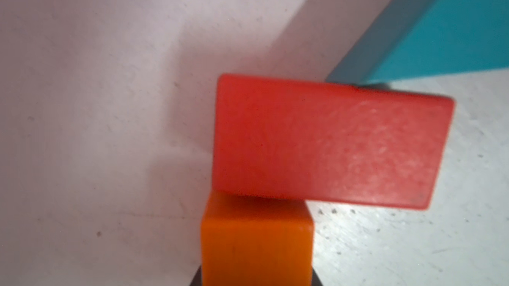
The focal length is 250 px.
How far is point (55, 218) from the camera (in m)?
0.096
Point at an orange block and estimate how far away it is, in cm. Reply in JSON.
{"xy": [256, 276], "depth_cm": 6.9}
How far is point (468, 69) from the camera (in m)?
0.060
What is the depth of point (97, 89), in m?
0.086
